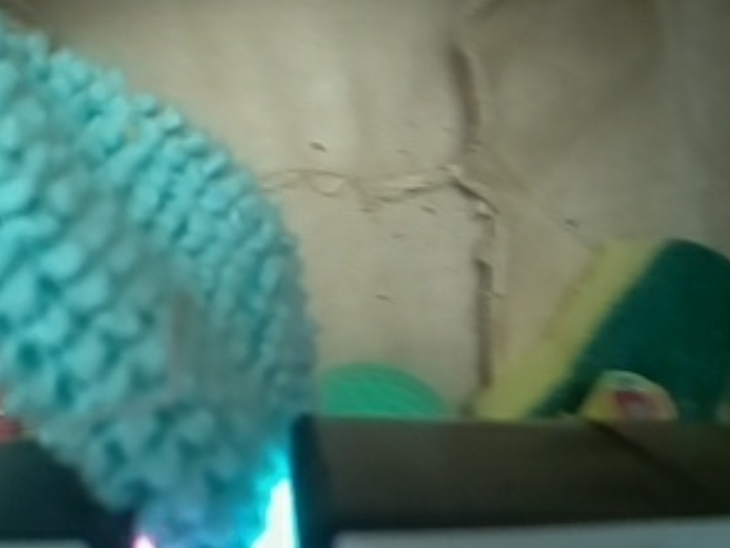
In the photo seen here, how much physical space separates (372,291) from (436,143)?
37mm

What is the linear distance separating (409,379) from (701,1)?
112mm

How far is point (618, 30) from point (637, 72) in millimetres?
11

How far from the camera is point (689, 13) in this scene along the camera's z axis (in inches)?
7.92

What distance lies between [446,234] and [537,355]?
3.3 cm

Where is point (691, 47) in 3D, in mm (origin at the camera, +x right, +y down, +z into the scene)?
(77, -53, 202)

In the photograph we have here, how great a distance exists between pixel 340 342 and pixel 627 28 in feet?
0.333

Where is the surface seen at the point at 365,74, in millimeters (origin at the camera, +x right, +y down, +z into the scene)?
(1, -47, 192)

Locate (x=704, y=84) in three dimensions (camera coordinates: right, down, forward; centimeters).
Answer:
(7.9, -4.4, 20.2)

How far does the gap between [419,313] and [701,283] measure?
57 millimetres

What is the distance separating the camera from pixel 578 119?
0.199 m

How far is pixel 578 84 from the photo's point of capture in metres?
0.199

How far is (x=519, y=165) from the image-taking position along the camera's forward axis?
0.643 ft

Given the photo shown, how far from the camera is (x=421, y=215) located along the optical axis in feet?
0.632

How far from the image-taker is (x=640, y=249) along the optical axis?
7.58 inches

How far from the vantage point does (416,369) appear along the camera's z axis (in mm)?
191

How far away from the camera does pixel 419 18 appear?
0.196 metres

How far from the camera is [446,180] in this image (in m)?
0.194
